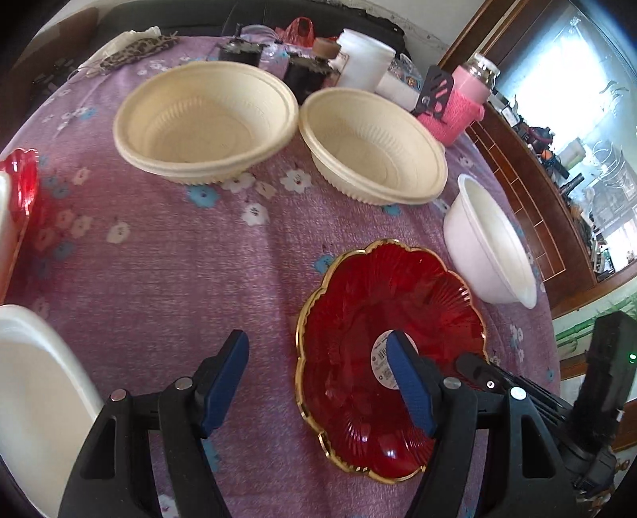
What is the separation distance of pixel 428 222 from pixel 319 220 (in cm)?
12.2

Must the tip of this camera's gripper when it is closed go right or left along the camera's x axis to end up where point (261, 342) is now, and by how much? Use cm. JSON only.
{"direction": "left", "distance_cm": 3.3}

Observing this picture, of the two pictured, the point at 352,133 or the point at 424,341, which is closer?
the point at 424,341

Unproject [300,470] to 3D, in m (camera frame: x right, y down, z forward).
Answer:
(-0.011, 0.121, 0.109)

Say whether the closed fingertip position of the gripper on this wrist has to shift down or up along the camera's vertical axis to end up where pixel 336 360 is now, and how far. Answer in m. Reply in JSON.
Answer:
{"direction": "down", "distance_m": 0.020}

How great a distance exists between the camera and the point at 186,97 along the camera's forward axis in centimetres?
16.6

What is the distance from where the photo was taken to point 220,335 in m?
0.13

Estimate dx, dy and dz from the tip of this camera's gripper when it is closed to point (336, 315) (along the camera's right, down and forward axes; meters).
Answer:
(0.011, -0.007, 0.015)

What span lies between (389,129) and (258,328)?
23.9 cm

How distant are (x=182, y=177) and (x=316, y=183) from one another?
112 millimetres

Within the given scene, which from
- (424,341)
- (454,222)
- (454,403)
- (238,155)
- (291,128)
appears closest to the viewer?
(454,403)

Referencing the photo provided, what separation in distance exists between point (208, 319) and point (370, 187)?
137mm

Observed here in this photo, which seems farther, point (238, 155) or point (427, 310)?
point (427, 310)

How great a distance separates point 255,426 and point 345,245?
5.53 inches

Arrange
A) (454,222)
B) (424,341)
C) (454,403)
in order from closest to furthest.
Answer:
(454,403)
(424,341)
(454,222)

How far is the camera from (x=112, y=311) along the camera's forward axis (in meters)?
0.11

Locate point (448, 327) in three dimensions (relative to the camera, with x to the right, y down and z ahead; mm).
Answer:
(107, 49, 178)

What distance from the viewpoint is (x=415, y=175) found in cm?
22.1

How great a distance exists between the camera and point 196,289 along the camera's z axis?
13.6 cm

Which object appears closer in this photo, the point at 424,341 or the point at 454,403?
the point at 454,403

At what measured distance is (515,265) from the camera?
0.23 metres

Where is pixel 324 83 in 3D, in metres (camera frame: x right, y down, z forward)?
(0.008, -0.228, 0.238)

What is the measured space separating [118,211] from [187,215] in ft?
0.20

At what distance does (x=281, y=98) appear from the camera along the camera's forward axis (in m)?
0.17

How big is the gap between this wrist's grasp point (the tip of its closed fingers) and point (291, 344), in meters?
0.02

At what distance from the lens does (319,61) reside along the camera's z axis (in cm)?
22.4

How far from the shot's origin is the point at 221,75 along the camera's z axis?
0.16 meters
